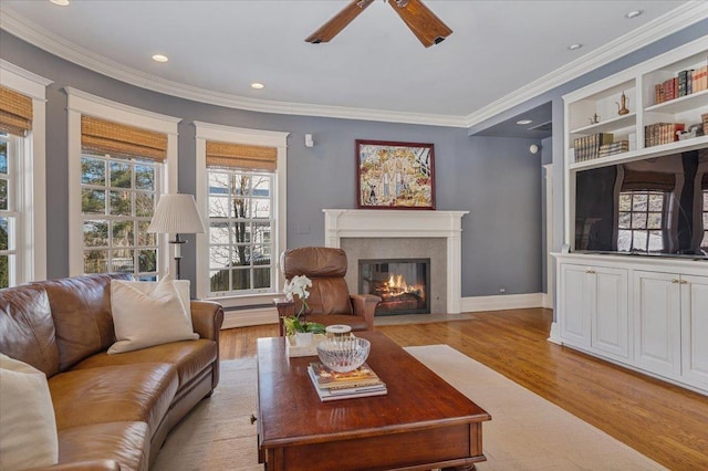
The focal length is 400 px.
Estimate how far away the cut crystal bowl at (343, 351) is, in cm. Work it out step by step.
Endpoints: (316, 349), (370, 349)
True span ≈ 24.6 cm
Span in the image = 370 − 316 = 54 px
Distance = focal length × true span / span in the image = 400 × 24.6 / 54 = 182.2 cm
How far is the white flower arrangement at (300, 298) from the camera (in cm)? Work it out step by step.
Endpoints: (296, 275), (311, 333)
True span ≈ 34.5 cm
Span in the image = √((311 − 296)² + (333 − 275)²) = 60 px
Distance = focal length × true span / span in the image = 400 × 34.5 / 60 = 230.0 cm
